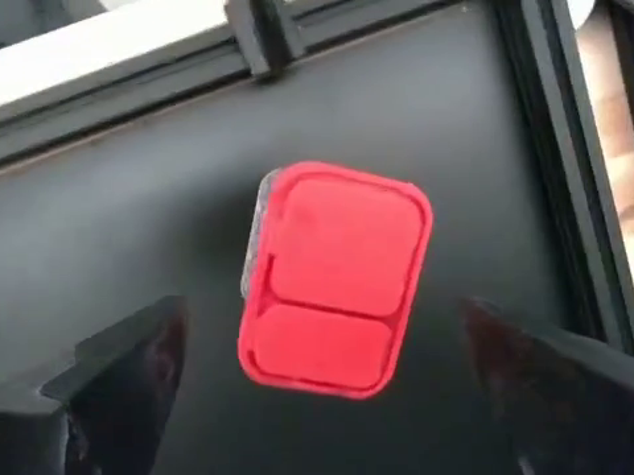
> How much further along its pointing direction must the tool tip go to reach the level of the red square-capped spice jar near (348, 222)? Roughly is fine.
Approx. 2 centimeters.
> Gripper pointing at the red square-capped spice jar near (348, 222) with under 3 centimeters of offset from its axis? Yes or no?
Yes.
